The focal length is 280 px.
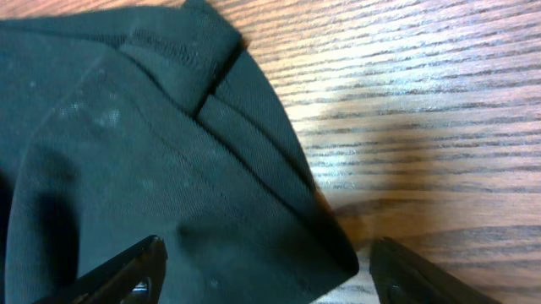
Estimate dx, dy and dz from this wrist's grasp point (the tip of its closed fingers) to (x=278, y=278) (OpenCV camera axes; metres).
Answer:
(0.004, 0.014, 0.009)

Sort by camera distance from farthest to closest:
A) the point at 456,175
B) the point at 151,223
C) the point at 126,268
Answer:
the point at 151,223
the point at 456,175
the point at 126,268

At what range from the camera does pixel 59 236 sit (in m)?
0.132

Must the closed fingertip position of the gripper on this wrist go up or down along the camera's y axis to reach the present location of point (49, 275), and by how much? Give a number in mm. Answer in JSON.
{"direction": "down", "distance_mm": 24}

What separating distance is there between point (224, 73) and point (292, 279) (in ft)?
0.285

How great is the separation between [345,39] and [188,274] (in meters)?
0.115

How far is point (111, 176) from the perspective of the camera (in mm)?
128

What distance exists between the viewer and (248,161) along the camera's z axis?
10.9cm

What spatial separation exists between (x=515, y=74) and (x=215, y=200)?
4.32 inches

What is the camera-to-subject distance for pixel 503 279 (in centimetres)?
8.6

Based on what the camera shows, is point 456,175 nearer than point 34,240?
Yes

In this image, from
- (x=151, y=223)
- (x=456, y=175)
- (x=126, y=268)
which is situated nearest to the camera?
(x=126, y=268)

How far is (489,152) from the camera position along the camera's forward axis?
0.087 metres

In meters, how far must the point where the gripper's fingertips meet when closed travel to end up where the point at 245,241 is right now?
0.015

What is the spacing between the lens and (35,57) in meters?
0.157

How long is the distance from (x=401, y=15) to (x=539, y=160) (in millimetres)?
63

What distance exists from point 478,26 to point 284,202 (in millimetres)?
87

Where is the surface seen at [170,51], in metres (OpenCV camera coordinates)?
(-0.041, -0.041, 0.114)

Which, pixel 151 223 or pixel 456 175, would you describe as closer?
pixel 456 175

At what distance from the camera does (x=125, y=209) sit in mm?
126

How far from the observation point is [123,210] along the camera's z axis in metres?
0.126

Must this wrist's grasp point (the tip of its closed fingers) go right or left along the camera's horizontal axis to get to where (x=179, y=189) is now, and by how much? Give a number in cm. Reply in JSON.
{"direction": "left", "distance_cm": 3.6}

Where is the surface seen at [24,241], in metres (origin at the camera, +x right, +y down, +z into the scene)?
(-0.111, 0.042, 0.124)

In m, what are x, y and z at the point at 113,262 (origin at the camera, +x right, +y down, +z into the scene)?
(-0.040, 0.029, 0.071)

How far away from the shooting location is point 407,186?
96 mm

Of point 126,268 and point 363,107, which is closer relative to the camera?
point 126,268
